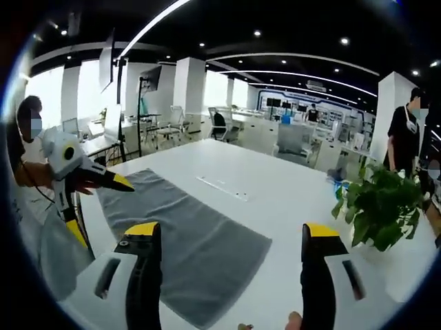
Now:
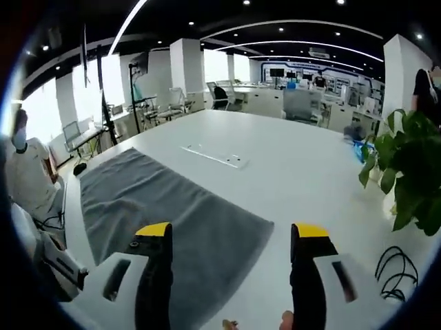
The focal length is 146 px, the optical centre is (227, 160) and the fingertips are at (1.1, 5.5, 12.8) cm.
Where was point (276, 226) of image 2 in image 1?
[273, 243]
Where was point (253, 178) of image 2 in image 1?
[257, 209]
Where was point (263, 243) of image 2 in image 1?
[263, 256]
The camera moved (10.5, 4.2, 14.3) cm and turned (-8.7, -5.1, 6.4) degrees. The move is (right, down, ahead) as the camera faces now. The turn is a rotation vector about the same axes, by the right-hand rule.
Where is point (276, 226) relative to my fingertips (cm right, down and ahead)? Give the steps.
Same point in image 1: (273, 243)
Lens distortion: too large to triangulate
Depth ~ 25.1 cm
Right of the camera ~ 9.5 cm
Down from the camera ~ 12.9 cm
From the fingertips = (right, down, depth) - fingertips = (9.5, 12.9, 25.1) - (1.1, 5.5, 12.8) = (8.4, 7.4, 12.3) cm
Would closing now pinch that exact spot? no
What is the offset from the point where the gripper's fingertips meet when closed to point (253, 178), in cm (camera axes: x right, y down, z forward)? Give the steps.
Same point in image 1: (257, 209)
Lens distortion: too large to triangulate
Depth ~ 38.5 cm
Right of the camera ~ 7.0 cm
Down from the camera ~ 4.9 cm
From the fingertips = (right, down, depth) - fingertips = (7.0, 4.9, 38.5) - (1.1, 5.5, 12.8) = (5.9, -0.6, 25.7) cm
Would closing now pinch that exact spot? no
